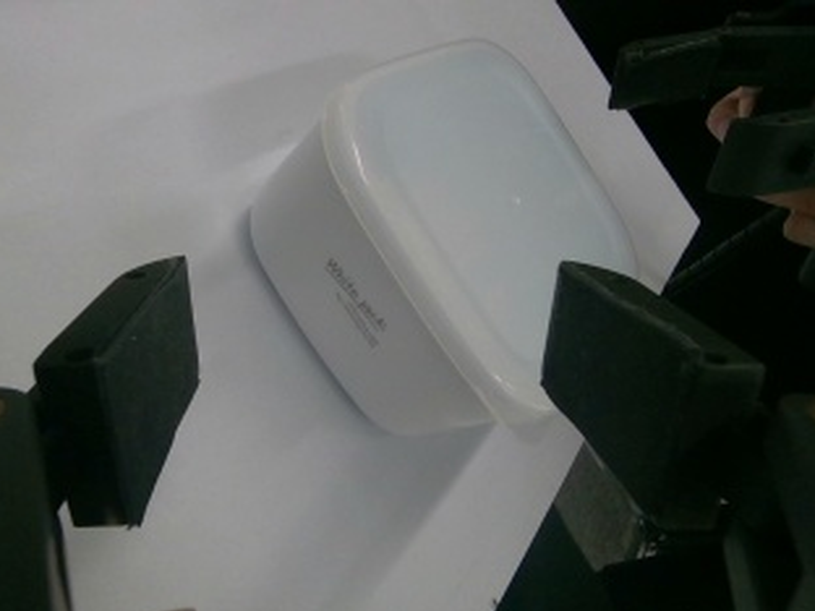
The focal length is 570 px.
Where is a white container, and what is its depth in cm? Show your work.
Pixel: (432, 202)
Endpoints: (343, 86), (548, 413)
Span in pixels = sqrt((548 - 343)**2 + (413 - 86)**2) = 386 px
Real span ~ 10.3 cm
Distance = focal length * real span / span in pixels = 570 * 10.3 / 386 = 15.2 cm
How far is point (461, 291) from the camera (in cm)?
15.1
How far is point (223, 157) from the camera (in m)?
0.204
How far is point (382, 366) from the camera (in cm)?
17.4
